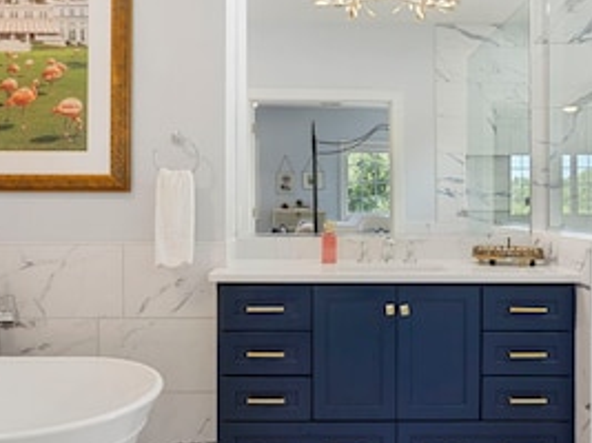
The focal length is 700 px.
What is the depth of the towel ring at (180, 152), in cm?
281.1
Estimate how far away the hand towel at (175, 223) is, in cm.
268.4
